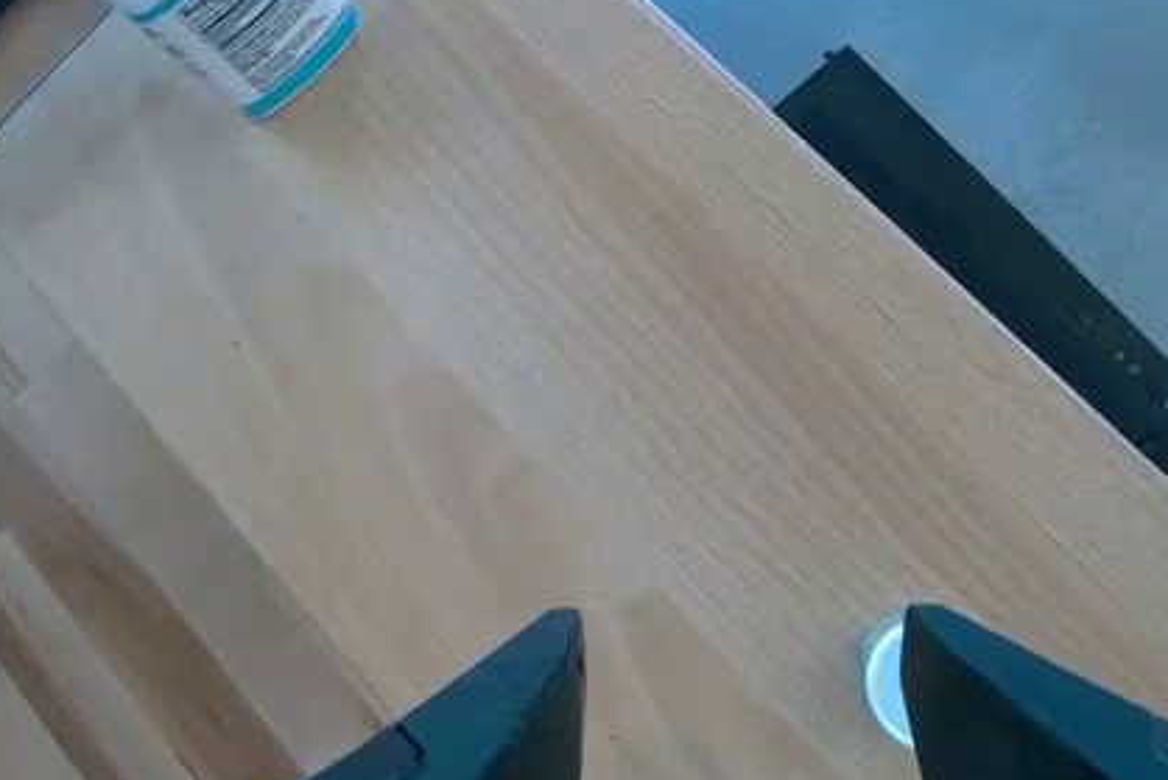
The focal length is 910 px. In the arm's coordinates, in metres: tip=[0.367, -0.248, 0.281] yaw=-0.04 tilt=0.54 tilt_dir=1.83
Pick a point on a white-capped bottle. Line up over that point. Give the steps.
White-capped bottle: pixel (258, 34)
Where the gripper would land: (801, 638)
Offset right in the picture ≈ -0.147 m
Offset up in the picture ≈ 0.167 m
Picture right, in the arm's axes = (cos(yaw), sin(yaw)) = (cos(-0.04), sin(-0.04)) = (0.999, -0.040)
Picture up, in the arm's axes = (-sin(yaw), cos(yaw)) = (0.040, 0.999)
Move = offset right × picture right + offset up × picture up = -0.147 × (0.999, -0.040) + 0.167 × (0.040, 0.999) = (-0.140, 0.173) m
Target = tip + move = (0.367, -0.248) + (-0.140, 0.173) = (0.227, -0.075) m
Distance to move = √((-0.140)² + 0.173²) = 0.223 m
Lined up before the move (within 0.02 m)? 0.223 ≥ 0.02, so no
